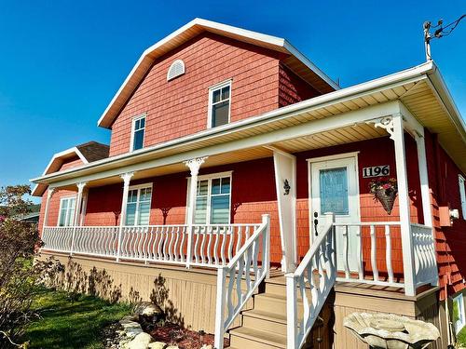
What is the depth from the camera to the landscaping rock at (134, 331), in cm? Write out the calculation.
Opposite edges: (126, 336), (141, 326)
True span across the view ≈ 29.5 cm
Apparent span = √((141 − 126)² + (336 − 326)²) = 18 px
Focal length ≈ 310 px
Depth = focal length × true span / apparent span = 310 × 29.5 / 18 = 508.1 cm
